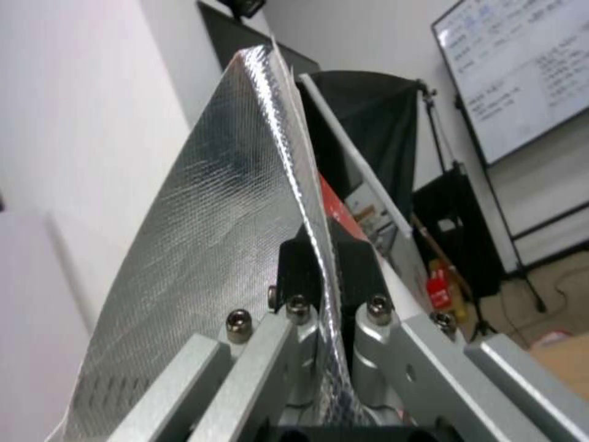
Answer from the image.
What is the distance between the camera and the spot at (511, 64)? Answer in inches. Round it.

79 in

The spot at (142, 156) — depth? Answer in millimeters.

1006 mm

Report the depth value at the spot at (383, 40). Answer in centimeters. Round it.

245 cm

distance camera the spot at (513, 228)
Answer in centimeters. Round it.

242 cm

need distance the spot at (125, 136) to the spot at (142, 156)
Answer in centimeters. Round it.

9 cm

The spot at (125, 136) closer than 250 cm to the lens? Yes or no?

yes

